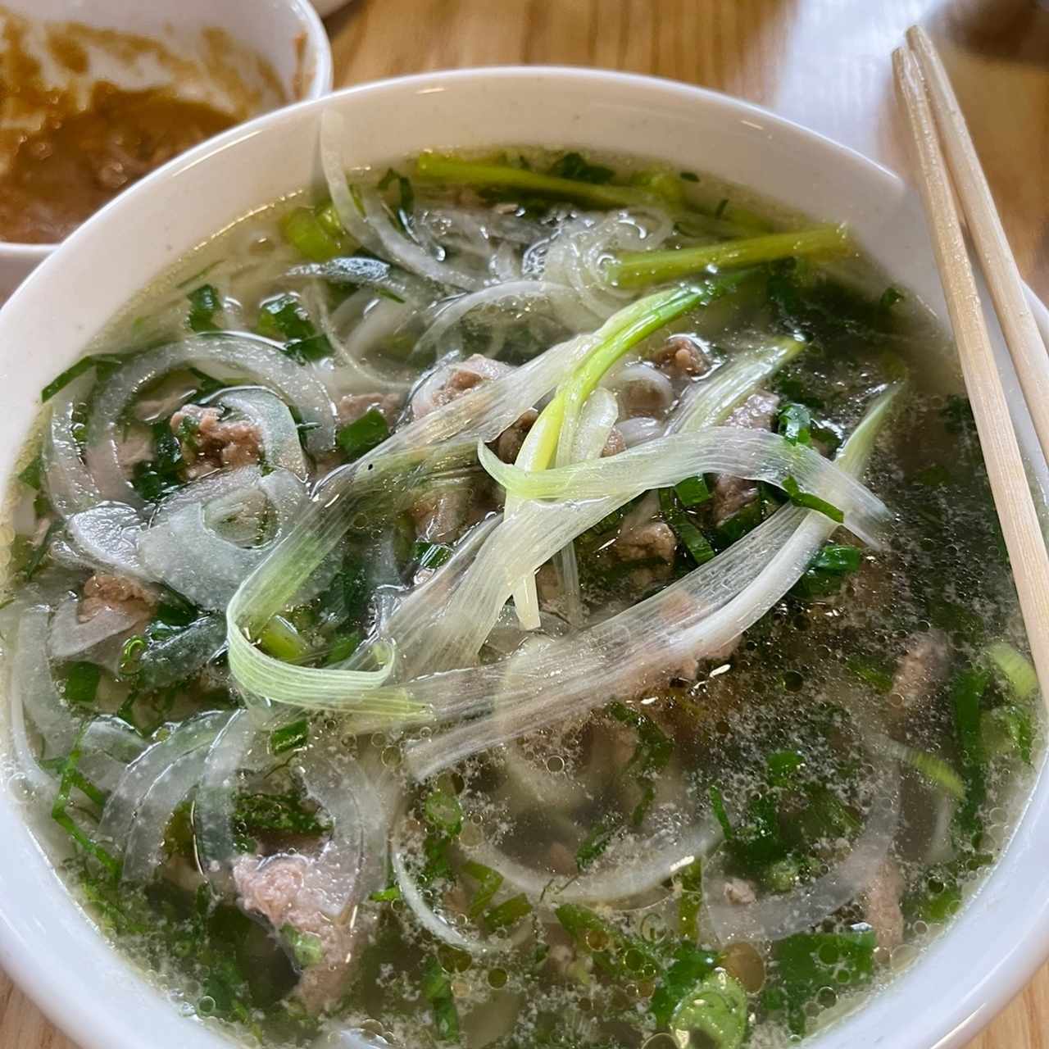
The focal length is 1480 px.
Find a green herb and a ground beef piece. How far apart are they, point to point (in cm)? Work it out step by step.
Green herb: pixel (724, 255), depth ≈ 31.8 cm
Ground beef piece: pixel (304, 918), depth ≈ 23.8 cm
Gap across the image ≈ 14.5 cm
Depth gap = 31.8 − 23.8 = 8.0 cm
Total distance = √(gap across the image² + depth gap²) = √(14.5² + 8.0²) = 16.6 cm
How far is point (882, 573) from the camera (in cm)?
27.7
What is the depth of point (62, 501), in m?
0.275
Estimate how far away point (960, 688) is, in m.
0.264
